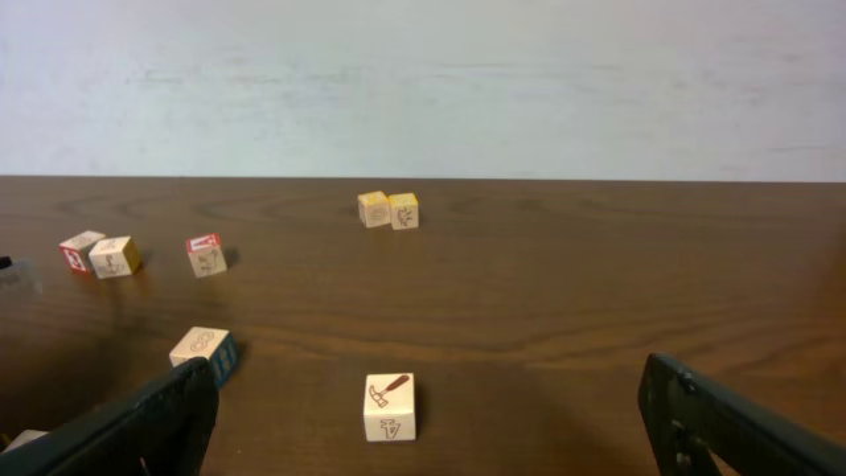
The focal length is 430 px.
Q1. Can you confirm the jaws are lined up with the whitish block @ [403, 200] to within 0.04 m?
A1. No

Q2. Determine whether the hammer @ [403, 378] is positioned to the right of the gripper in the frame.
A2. No

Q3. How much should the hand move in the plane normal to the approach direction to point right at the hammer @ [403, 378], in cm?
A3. 1.0 cm to the left, then 12.1 cm down

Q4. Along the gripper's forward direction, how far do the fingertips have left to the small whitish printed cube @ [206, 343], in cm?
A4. Around 16.6 cm

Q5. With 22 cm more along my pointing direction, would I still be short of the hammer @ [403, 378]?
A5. No

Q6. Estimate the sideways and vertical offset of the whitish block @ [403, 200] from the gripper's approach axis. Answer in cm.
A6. 2.0 cm to the left, then 9.3 cm down

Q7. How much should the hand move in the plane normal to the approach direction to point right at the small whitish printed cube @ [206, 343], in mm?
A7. 148 mm to the left, then 120 mm down

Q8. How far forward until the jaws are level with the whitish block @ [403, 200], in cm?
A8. Around 38.5 cm

